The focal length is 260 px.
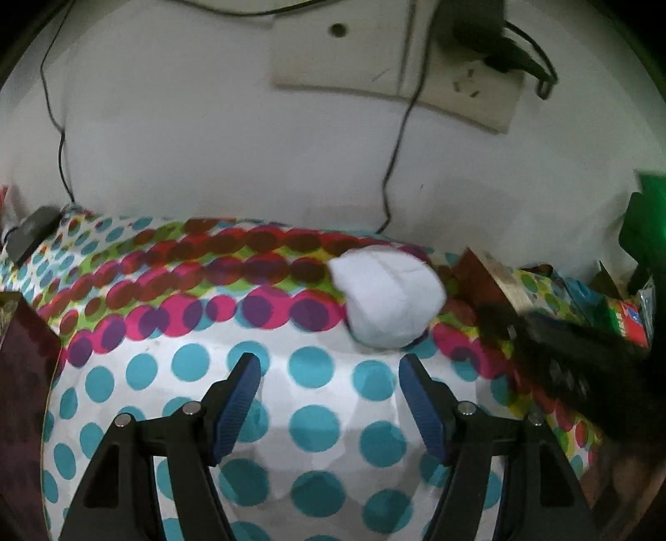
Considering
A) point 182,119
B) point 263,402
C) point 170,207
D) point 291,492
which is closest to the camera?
point 291,492

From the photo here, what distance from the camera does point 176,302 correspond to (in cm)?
15.0

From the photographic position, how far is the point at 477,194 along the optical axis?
173 mm

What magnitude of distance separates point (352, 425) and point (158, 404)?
4.08 inches

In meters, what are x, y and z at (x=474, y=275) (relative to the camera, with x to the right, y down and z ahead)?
(0.105, -0.009, 0.164)

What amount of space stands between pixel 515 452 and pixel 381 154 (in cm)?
18.7

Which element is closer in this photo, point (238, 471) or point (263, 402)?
point (238, 471)

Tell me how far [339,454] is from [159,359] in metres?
0.112

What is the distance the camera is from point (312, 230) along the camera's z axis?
21.0cm

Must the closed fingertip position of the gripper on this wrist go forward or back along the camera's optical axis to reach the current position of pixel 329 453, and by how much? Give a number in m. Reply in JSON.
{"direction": "back", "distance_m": 0.028}

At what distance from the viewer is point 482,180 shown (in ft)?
0.533

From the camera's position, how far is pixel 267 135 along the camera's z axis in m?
0.160

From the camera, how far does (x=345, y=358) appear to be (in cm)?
13.7

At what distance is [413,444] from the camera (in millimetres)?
106

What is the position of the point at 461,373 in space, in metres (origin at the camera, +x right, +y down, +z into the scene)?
(0.080, 0.052, 0.133)

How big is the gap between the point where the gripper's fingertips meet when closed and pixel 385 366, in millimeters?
33

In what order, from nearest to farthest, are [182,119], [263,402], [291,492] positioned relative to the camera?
1. [291,492]
2. [263,402]
3. [182,119]

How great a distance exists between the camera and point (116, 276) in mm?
157

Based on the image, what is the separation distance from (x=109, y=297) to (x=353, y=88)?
0.754ft

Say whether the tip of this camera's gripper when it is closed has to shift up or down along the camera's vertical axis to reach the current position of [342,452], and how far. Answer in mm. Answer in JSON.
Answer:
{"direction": "down", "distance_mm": 44}

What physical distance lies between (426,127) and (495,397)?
0.182 meters

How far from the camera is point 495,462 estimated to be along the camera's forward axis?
0.308 feet

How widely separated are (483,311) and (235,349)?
163 mm

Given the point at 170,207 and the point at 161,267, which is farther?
the point at 170,207

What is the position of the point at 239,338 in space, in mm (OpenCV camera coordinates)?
(-51, 29, 139)

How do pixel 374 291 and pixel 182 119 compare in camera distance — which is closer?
pixel 374 291

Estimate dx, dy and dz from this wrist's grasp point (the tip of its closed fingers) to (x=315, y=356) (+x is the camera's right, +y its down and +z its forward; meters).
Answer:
(-0.007, 0.003, 0.007)
